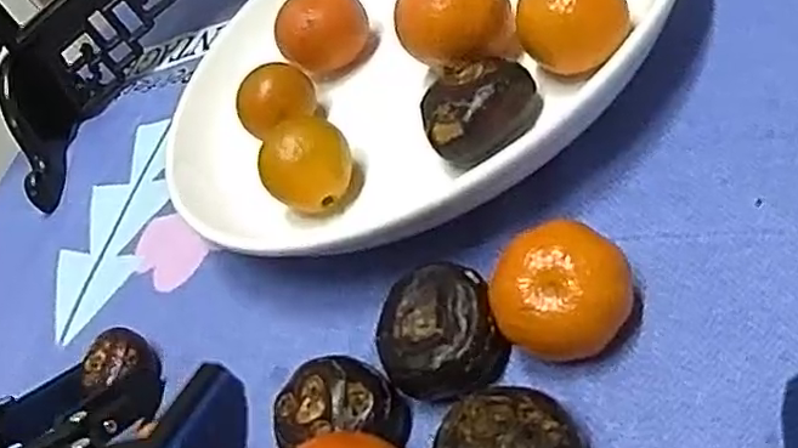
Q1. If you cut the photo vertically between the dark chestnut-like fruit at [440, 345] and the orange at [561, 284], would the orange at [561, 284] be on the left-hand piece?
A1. No

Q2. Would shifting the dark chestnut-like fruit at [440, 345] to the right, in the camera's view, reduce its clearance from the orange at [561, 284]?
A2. Yes

